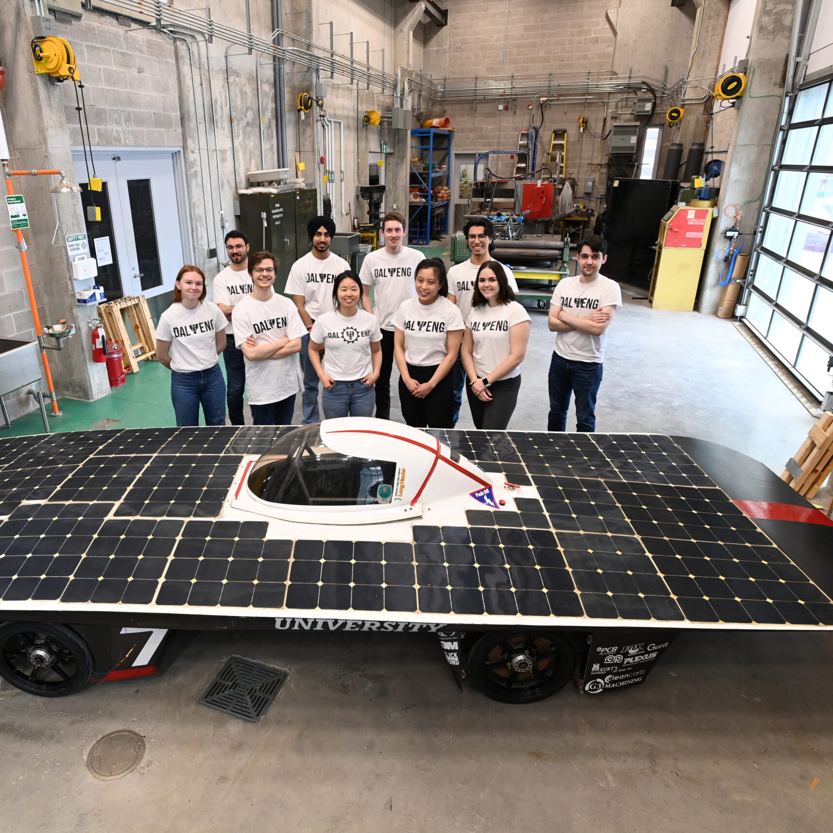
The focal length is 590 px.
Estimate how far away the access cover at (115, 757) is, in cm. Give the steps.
Endpoints: (87, 753), (144, 753)
Physical span: about 23.8 cm
Span in the image = 144 - 87 = 57 px
Depth = focal length * physical span / span in the image = 590 * 23.8 / 57 = 246.4 cm
